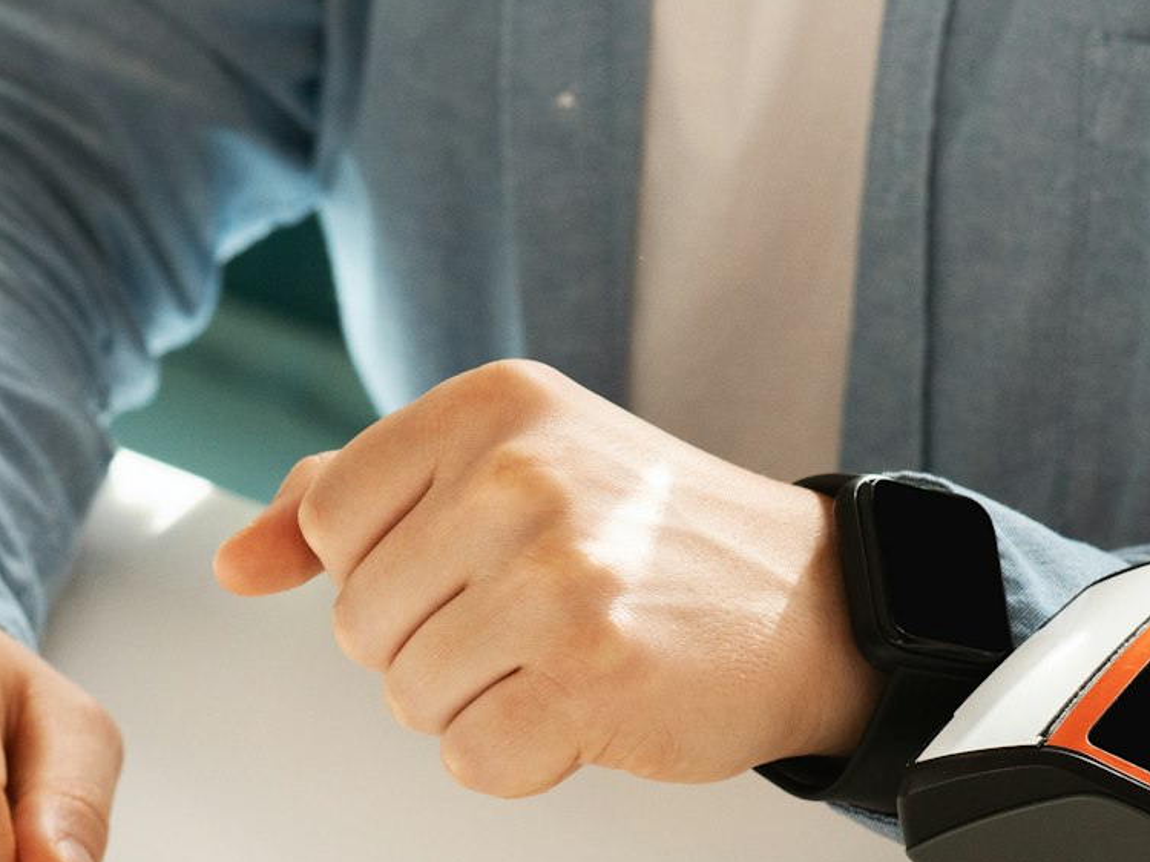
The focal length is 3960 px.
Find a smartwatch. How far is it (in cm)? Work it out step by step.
Position in the image: (906, 625)
Endpoints: (870, 812), (931, 483)
Apparent size = sqrt((931 - 870)**2 + (812 - 483)**2) = 335 px
Real size ~ 6.7 cm
Distance = focal length * real size / apparent size = 3960 * 6.7 / 335 = 79.2 cm
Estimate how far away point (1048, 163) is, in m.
1.033
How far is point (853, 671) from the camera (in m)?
0.790
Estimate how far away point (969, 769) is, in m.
0.739
